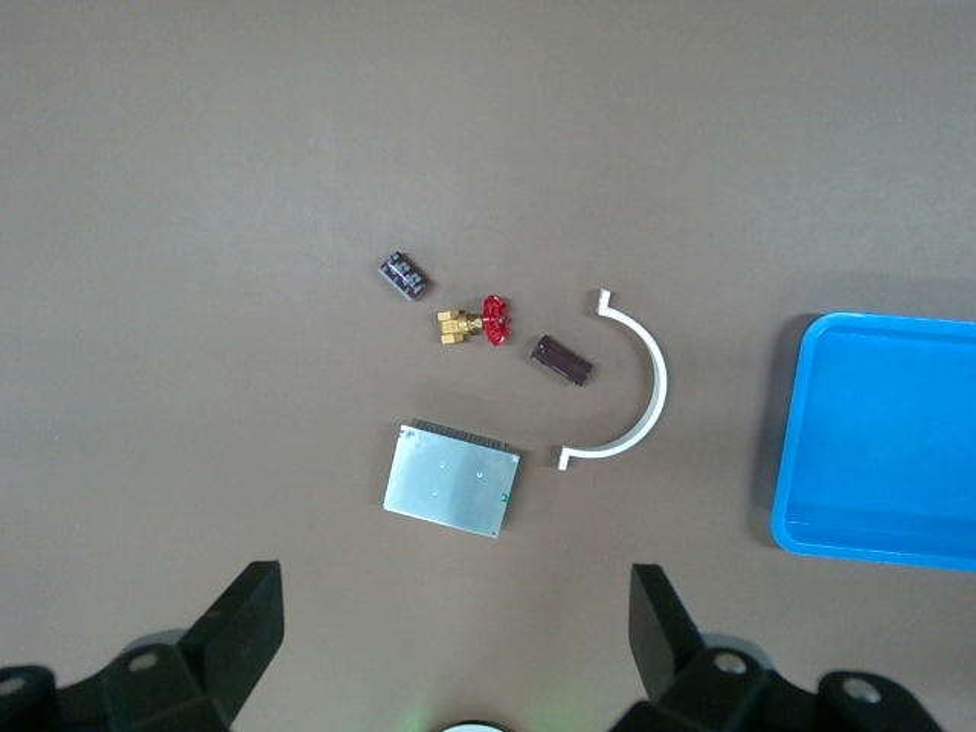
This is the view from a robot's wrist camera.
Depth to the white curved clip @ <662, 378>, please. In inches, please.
24.3 in
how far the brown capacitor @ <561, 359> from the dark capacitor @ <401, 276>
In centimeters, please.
18.7 cm
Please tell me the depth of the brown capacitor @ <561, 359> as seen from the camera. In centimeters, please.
62.0 cm
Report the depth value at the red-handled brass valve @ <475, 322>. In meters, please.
0.618 m
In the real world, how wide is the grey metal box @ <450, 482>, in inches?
5.2 in
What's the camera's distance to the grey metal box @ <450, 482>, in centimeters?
63.5 cm
